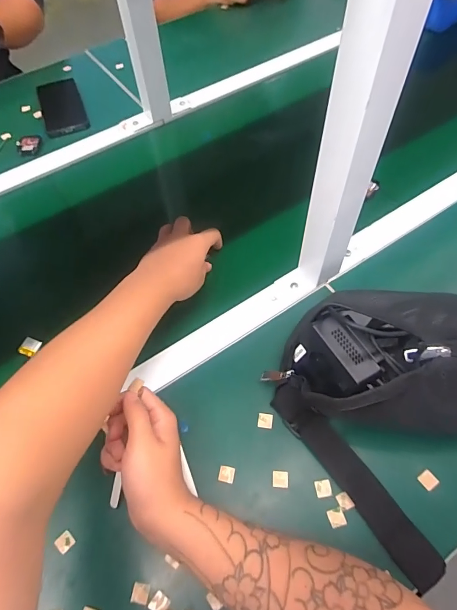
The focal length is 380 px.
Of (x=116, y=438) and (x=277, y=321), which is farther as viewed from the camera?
(x=277, y=321)

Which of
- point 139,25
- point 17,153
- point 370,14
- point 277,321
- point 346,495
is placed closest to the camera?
point 370,14

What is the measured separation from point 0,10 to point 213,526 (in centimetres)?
106.3

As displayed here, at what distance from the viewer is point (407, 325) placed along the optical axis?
41.5 cm

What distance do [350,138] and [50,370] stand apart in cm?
30.6

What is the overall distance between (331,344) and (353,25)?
251 millimetres

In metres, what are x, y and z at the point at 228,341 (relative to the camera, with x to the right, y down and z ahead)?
(0.001, 0.046, 0.468)

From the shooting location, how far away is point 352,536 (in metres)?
0.357

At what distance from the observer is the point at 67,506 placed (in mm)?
401

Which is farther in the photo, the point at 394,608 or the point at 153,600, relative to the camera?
the point at 153,600

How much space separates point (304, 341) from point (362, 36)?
25.5cm

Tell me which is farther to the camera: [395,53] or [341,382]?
[341,382]

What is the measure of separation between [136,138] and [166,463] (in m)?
0.592

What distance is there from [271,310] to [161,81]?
1.479 ft

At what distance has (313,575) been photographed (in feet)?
0.940

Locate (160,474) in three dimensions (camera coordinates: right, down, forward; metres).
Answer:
(-0.058, 0.146, 0.322)

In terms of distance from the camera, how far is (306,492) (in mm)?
377

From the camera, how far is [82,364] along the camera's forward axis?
0.303 meters

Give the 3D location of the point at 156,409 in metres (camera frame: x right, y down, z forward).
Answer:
(-0.071, 0.104, 0.371)

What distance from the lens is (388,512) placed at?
1.199ft

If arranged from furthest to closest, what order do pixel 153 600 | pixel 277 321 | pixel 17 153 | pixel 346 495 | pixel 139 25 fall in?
pixel 17 153 > pixel 139 25 > pixel 277 321 > pixel 346 495 > pixel 153 600

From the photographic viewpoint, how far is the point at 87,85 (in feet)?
2.551

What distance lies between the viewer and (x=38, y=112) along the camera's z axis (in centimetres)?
74.3
